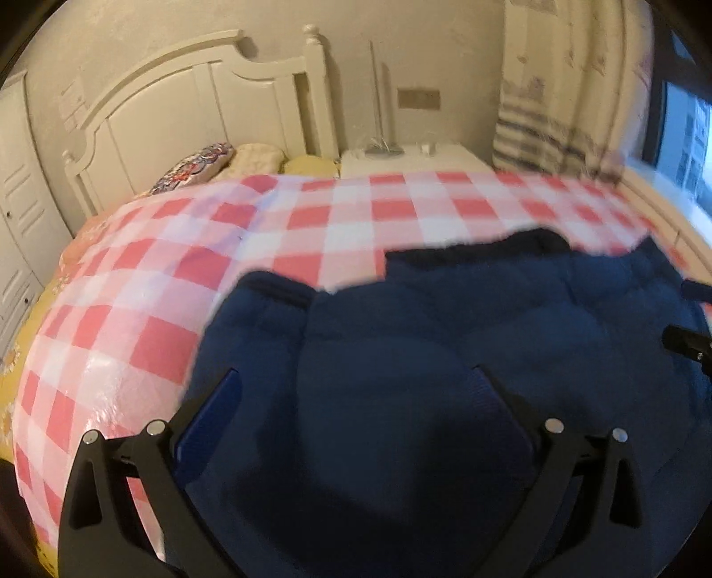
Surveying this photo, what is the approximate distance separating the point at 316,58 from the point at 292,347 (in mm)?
1046

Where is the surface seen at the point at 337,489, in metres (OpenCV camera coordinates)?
(-0.008, 0.091, 0.103)

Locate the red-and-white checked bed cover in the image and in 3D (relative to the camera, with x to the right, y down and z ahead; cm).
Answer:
[187,285], at (-18.6, -0.9, 26.5)

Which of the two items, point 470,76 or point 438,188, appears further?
point 470,76

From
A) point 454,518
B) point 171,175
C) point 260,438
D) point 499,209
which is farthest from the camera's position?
point 171,175

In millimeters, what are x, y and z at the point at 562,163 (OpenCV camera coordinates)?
(619, -387, 579)

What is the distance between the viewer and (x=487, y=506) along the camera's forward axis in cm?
8.6

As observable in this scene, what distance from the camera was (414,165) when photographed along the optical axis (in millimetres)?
849

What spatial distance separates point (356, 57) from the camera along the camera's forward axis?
761mm

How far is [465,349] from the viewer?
0.146 meters

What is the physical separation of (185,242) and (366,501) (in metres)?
0.340

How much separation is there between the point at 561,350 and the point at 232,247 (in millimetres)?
356

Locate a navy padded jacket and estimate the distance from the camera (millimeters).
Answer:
(423,347), 148 millimeters

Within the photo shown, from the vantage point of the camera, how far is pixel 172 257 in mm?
279

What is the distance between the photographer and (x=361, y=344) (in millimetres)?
160

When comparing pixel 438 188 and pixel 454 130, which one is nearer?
pixel 438 188

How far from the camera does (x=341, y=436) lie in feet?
0.392

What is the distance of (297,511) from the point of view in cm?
9.5

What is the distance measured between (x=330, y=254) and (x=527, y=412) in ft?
0.859
